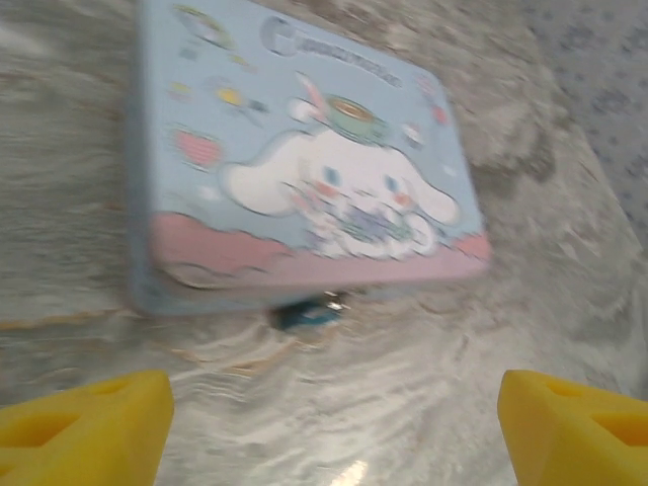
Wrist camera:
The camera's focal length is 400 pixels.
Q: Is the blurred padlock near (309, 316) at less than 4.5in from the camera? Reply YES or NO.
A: NO
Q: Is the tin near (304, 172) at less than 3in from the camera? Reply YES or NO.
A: NO
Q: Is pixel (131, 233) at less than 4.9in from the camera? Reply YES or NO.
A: NO
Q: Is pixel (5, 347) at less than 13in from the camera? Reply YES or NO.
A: YES
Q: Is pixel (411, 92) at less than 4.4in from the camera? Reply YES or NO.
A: NO
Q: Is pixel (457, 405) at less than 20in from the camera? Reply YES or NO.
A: YES
